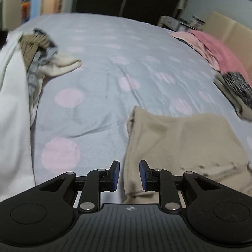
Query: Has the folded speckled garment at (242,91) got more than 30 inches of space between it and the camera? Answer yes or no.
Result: no
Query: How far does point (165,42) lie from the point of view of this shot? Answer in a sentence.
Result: The z-distance from the camera to point (165,42) is 32.9 inches.
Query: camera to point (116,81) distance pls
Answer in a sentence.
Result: The camera sees point (116,81) at a depth of 15.4 inches.
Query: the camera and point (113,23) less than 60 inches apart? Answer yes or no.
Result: yes
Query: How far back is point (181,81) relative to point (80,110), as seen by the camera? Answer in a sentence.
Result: The depth of point (181,81) exceeds that of point (80,110) by 8.6 inches.
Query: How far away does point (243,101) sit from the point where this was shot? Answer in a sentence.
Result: Measured from the camera, point (243,101) is 19.4 inches away.
